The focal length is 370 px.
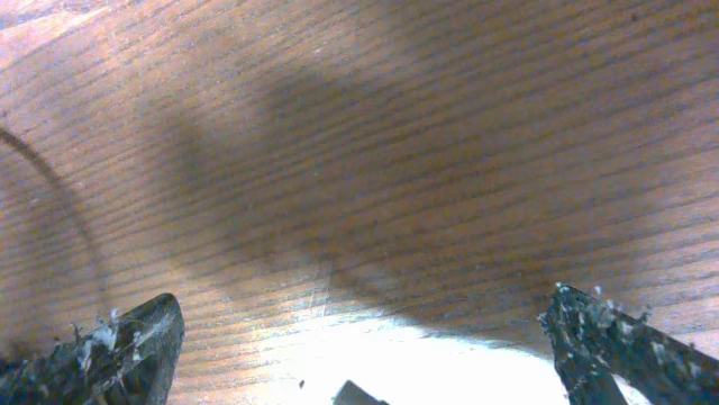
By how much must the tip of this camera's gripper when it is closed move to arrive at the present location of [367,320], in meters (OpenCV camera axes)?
(0.004, 0.002, 0.018)

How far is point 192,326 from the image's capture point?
129 millimetres

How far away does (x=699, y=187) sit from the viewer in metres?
0.09

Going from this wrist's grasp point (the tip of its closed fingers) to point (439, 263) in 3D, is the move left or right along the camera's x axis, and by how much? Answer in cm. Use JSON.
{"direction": "right", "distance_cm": 2.4}

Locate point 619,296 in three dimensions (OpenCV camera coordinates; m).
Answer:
(0.069, 0.025, 0.095)

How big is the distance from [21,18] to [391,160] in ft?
0.50

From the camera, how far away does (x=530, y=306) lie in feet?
0.33

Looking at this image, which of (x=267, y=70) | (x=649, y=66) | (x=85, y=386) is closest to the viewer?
(x=85, y=386)

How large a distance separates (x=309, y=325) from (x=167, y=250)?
58mm

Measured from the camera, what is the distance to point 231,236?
0.12 metres

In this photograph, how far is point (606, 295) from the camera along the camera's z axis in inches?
3.77

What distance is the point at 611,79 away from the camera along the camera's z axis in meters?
0.09

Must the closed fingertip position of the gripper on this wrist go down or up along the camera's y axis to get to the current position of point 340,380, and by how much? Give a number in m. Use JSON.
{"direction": "down", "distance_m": 0.023}

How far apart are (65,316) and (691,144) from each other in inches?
8.45

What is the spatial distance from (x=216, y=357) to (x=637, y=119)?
14.6cm

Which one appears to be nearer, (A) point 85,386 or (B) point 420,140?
(A) point 85,386

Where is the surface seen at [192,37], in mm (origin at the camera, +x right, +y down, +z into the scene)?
(-54, -54, 120)

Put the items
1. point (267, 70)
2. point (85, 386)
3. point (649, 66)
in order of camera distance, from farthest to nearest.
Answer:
point (267, 70) → point (649, 66) → point (85, 386)

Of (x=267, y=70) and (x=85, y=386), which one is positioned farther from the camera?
(x=267, y=70)

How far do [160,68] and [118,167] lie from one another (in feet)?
0.13

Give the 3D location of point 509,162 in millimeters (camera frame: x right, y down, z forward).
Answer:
(42, -10, 99)

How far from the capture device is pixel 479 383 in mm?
105

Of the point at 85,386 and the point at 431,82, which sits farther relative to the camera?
the point at 431,82

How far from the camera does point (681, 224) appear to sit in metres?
0.09

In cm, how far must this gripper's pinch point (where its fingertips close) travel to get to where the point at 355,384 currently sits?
3.1

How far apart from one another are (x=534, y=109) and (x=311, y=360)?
10.1 centimetres

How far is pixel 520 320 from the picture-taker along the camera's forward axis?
10.2cm
